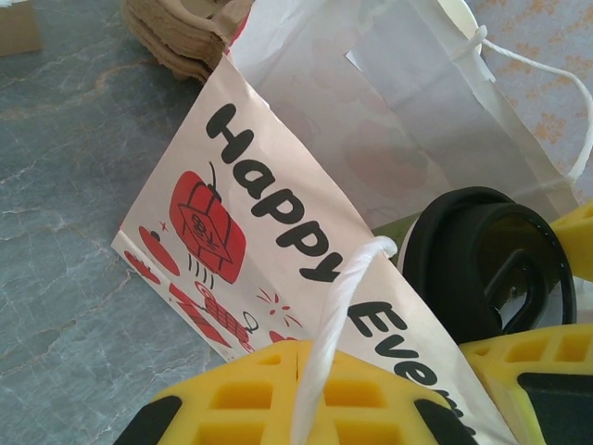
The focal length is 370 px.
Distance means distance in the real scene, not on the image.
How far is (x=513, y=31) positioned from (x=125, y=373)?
0.83 m

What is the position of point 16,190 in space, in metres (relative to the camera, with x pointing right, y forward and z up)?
(-0.223, 0.291, 0.027)

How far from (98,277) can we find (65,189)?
0.08 m

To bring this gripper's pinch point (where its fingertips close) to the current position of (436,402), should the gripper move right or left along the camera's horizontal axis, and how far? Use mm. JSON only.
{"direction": "right", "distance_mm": 24}

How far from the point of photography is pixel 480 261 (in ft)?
0.44

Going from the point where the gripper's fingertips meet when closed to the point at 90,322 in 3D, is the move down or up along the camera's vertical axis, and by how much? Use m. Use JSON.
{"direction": "down", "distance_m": 0.046}

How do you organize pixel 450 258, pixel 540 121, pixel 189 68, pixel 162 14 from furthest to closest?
pixel 540 121, pixel 189 68, pixel 162 14, pixel 450 258

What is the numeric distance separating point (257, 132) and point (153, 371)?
0.27m

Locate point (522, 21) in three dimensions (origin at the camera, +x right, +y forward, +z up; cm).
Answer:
(42.4, 66.5, 37.1)

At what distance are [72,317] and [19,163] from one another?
13.4 centimetres

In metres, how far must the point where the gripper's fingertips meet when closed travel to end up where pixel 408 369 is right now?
0.05

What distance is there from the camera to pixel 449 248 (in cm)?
13.2

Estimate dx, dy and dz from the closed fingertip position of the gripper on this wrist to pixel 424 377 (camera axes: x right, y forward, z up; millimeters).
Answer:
(42, 24, -15)

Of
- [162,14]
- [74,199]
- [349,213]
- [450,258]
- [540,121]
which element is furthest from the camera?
[540,121]

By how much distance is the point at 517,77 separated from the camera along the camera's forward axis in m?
0.69

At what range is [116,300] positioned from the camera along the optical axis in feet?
1.00

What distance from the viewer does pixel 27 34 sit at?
0.984 feet

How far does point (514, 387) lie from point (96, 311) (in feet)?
0.98

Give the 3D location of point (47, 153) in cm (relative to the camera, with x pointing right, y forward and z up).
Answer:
(-20.8, 30.8, 6.0)

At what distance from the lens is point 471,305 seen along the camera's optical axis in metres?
0.12

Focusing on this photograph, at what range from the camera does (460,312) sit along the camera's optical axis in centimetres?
12.6

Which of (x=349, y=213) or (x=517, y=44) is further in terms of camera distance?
(x=517, y=44)

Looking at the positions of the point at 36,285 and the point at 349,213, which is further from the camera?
the point at 36,285

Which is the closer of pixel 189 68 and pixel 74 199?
pixel 74 199

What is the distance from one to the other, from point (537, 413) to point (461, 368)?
0.069ft

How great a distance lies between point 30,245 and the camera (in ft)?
0.94

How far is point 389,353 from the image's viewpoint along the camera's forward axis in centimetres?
11.9
